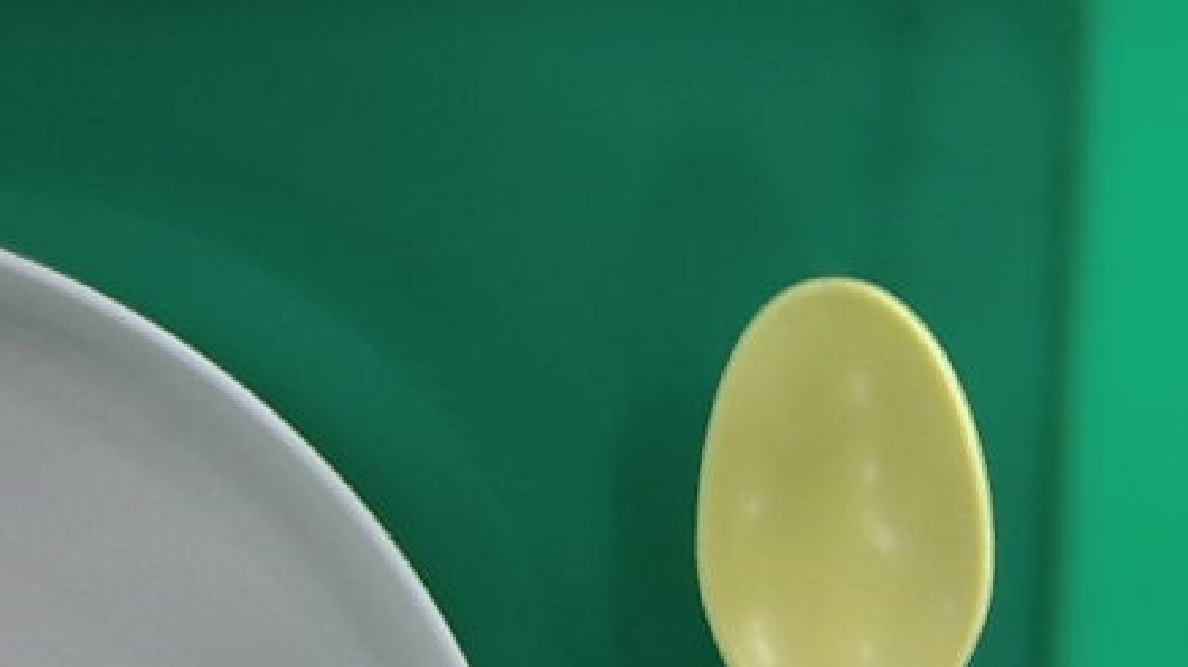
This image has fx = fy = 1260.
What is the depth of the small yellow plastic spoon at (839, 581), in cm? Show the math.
Real size ≈ 3.5 cm
Opposite edges: (698, 581), (994, 581)
Size in the image = 994 - 698 = 296 px
Distance = focal length * real size / size in the image = 1260 * 3.5 / 296 = 14.9 cm
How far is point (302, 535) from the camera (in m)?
0.158
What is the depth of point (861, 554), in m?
0.148
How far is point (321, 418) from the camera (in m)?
0.165
